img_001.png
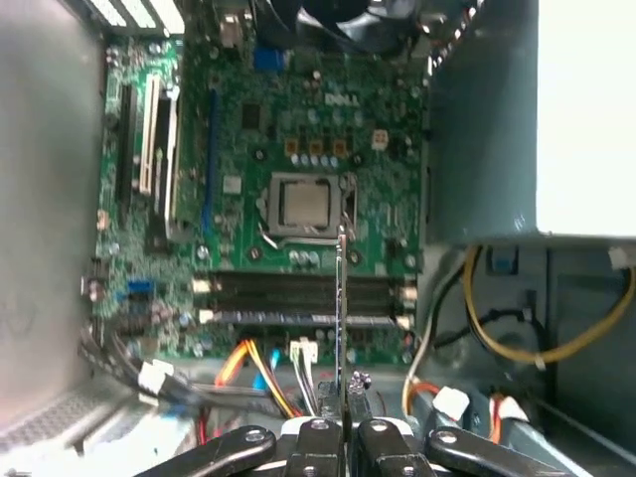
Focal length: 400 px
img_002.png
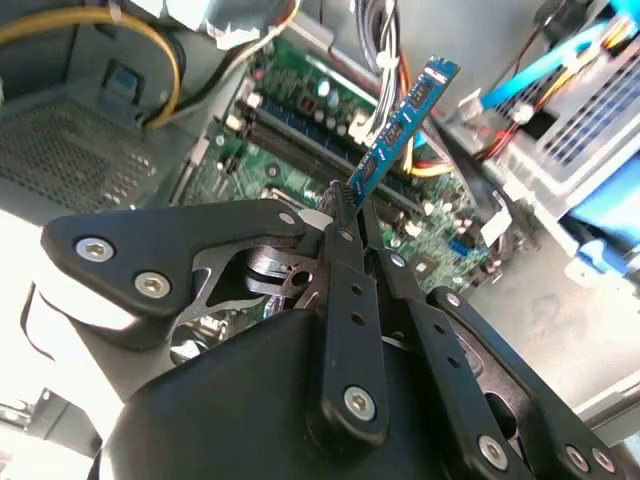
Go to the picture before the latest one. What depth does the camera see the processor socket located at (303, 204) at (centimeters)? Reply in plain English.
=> From the lens, the processor socket located at (303, 204) is about 29.5 cm away.
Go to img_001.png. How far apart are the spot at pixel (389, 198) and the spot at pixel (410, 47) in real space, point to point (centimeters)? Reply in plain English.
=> The vector from the spot at pixel (389, 198) to the spot at pixel (410, 47) has a length of 10.8 cm.
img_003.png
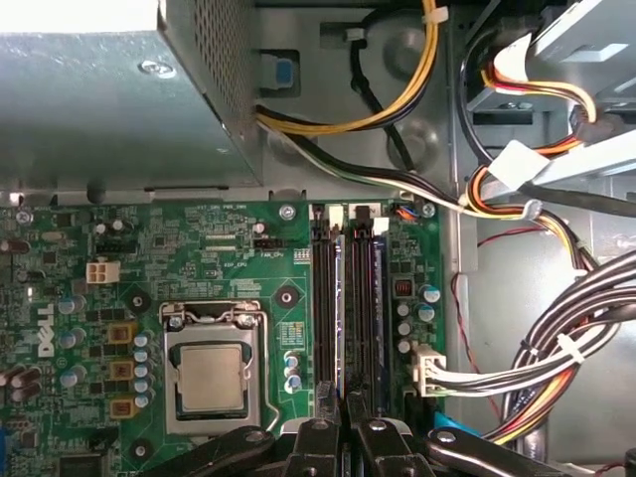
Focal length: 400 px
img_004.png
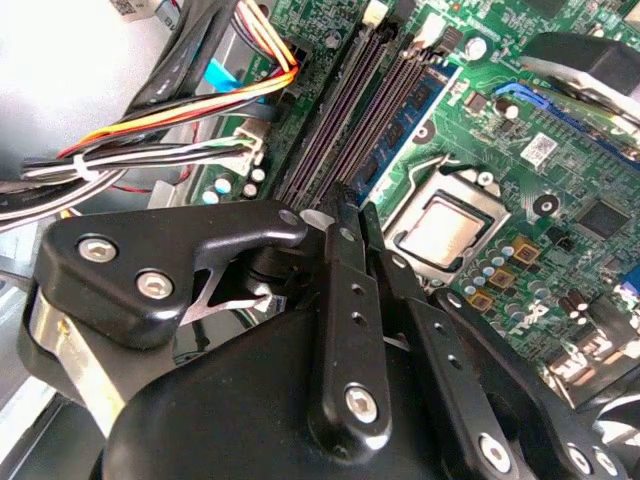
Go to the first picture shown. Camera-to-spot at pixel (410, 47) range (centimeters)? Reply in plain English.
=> Looking through the camera, the spot at pixel (410, 47) is about 27.5 cm away.
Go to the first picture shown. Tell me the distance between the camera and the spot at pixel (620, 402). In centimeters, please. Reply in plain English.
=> The picture puts the spot at pixel (620, 402) at a depth of 23.6 cm.
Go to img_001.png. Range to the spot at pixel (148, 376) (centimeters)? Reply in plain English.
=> Along the camera's viewing axis, the spot at pixel (148, 376) is 22.1 cm out.
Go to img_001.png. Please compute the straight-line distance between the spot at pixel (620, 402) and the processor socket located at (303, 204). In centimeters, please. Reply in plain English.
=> Taking depth into account, the spot at pixel (620, 402) and the processor socket located at (303, 204) are 23.9 cm apart.
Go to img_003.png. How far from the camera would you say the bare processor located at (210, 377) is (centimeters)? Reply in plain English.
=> The bare processor located at (210, 377) is at a depth of 19.3 cm.
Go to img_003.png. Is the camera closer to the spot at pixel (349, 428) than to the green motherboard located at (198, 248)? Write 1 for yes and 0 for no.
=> 1
